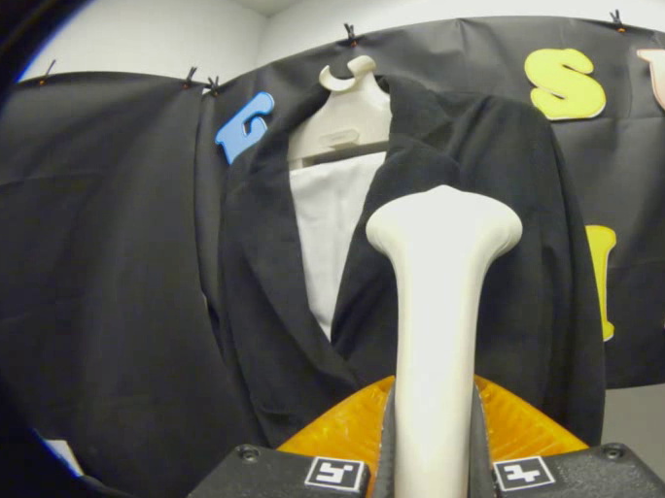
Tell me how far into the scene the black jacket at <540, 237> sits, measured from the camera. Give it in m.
About 0.204 m.
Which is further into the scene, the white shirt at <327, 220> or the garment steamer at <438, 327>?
The white shirt.
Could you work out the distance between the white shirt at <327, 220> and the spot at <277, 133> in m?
About 0.138 m.
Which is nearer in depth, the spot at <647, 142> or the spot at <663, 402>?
The spot at <663, 402>.
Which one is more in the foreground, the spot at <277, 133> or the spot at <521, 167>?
The spot at <521, 167>.
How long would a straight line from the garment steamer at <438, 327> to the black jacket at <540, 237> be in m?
About 0.156 m.
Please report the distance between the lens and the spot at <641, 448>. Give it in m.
About 0.145 m.
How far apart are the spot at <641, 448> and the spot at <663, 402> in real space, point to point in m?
About 0.118 m.
